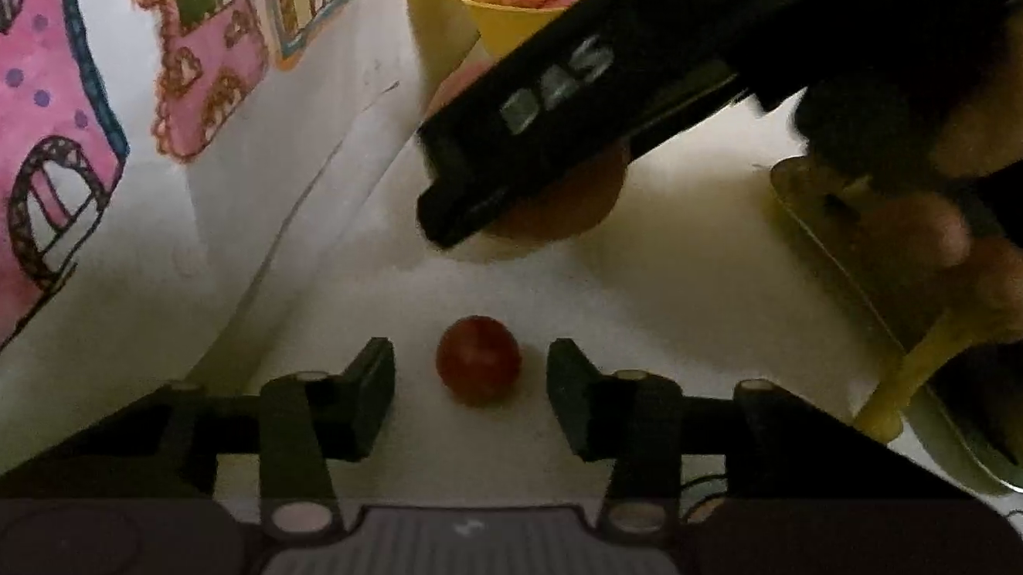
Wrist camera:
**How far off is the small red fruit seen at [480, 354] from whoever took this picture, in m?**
0.16 m.

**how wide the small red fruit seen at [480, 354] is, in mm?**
26 mm.

